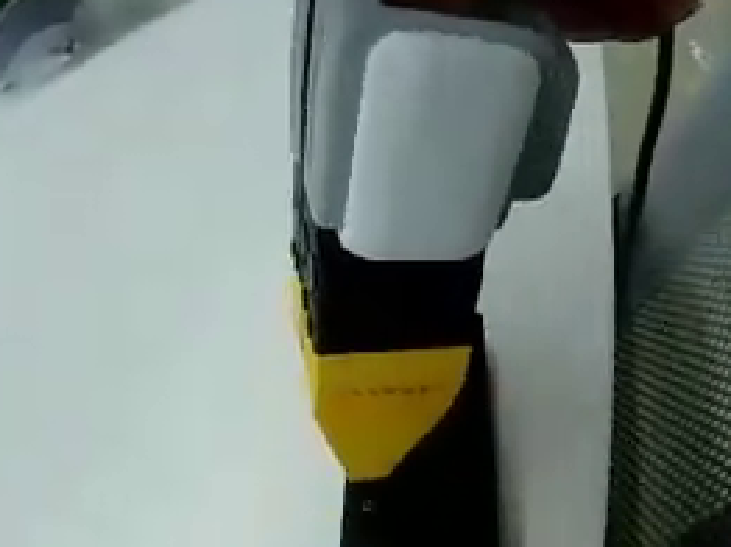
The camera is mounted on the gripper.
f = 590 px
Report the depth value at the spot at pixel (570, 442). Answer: 16 centimetres
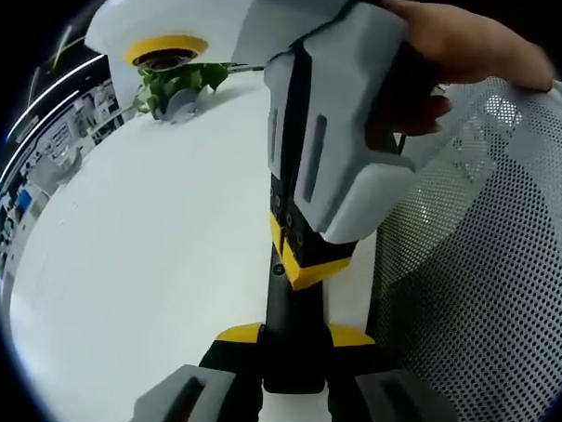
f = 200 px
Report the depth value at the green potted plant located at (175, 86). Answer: 43 centimetres
